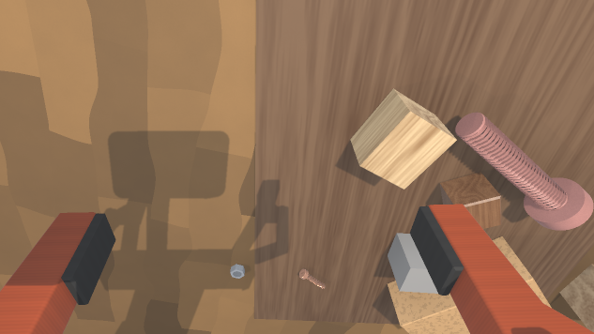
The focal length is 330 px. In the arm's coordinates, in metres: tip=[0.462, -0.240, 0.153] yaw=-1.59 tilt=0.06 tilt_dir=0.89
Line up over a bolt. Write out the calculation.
Bolt: pixel (527, 176)
Spot straight below the gripper: (272, 49)
Error right in the image ≈ 0.177 m
Error up in the image ≈ -0.078 m
Image right, in the arm's axes = (cos(yaw), sin(yaw)) = (cos(-1.59), sin(-1.59)) = (-0.019, -1.000)
Image up, in the arm's axes = (-sin(yaw), cos(yaw)) = (1.000, -0.019)
Move = error right * image right + error up * image up = 0.177 * (-0.019, -1.000) + (-0.078) * (1.000, -0.019) = (-0.081, -0.176) m
Goal = tip + move = (0.462, -0.240) + (-0.081, -0.176) = (0.381, -0.416) m
Length of the move = sqrt((-0.081)^2 + (-0.176)^2) = 0.194 m
Lined up already (within 0.02 m)? 0.194 >= 0.02, so no
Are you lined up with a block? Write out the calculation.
Block: pixel (401, 140)
Spot straight below the gripper: (272, 49)
Error right in the image ≈ 0.081 m
Error up in the image ≈ -0.045 m
Image right, in the arm's axes = (cos(yaw), sin(yaw)) = (cos(-1.59), sin(-1.59)) = (-0.019, -1.000)
Image up, in the arm's axes = (-sin(yaw), cos(yaw)) = (1.000, -0.019)
Move = error right * image right + error up * image up = 0.081 * (-0.019, -1.000) + (-0.045) * (1.000, -0.019) = (-0.047, -0.080) m
Goal = tip + move = (0.462, -0.240) + (-0.047, -0.080) = (0.415, -0.320) m
Length of the move = sqrt((-0.047)^2 + (-0.080)^2) = 0.093 m
Lined up (within 0.02 m)? 0.093 >= 0.02, so no
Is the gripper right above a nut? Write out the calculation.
Nut: pixel (237, 271)
Spot straight below the gripper: (272, 49)
Error right in the image ≈ -0.034 m
Error up in the image ≈ -0.226 m
Image right, in the arm's axes = (cos(yaw), sin(yaw)) = (cos(-1.59), sin(-1.59)) = (-0.019, -1.000)
Image up, in the arm's axes = (-sin(yaw), cos(yaw)) = (1.000, -0.019)
Move = error right * image right + error up * image up = -0.034 * (-0.019, -1.000) + (-0.226) * (1.000, -0.019) = (-0.225, 0.038) m
Goal = tip + move = (0.462, -0.240) + (-0.225, 0.038) = (0.237, -0.202) m
Length of the move = sqrt((-0.225)^2 + 0.038^2) = 0.228 m
Lined up (within 0.02 m)? 0.228 >= 0.02, so no
